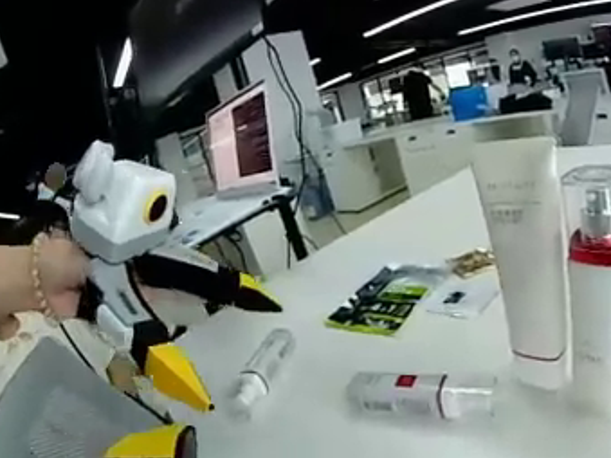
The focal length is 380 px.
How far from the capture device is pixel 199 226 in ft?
2.702

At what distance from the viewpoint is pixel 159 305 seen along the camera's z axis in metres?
0.304

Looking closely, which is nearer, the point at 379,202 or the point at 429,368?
the point at 429,368

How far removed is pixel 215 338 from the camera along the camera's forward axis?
0.563 m

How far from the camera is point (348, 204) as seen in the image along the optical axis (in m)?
3.984

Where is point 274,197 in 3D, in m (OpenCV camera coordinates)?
(-0.064, -0.064, 0.780)

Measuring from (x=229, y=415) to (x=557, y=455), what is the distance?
0.310m

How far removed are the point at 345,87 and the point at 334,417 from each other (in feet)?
18.986

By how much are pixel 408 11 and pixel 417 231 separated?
518.8 centimetres

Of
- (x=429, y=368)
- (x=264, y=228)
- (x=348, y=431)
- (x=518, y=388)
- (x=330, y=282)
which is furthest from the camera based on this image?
(x=264, y=228)

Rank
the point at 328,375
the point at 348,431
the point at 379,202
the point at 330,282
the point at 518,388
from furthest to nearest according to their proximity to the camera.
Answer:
the point at 379,202 → the point at 330,282 → the point at 328,375 → the point at 348,431 → the point at 518,388

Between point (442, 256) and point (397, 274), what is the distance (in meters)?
0.076

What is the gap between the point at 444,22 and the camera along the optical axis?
4893mm

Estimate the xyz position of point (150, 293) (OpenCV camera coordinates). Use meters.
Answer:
(-0.134, 0.050, 0.303)

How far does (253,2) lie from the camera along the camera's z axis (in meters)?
0.597

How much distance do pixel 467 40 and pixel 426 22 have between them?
0.708 meters

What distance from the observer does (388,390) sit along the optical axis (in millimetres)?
271

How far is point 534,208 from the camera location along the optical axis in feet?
0.638

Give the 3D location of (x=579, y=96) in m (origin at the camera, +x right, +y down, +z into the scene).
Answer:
(1.504, -0.821, 1.681)

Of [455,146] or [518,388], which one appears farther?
[455,146]

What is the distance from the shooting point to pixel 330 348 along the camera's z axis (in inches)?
16.31

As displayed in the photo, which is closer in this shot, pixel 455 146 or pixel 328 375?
pixel 328 375

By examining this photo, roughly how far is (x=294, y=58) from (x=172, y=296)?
16.811 ft
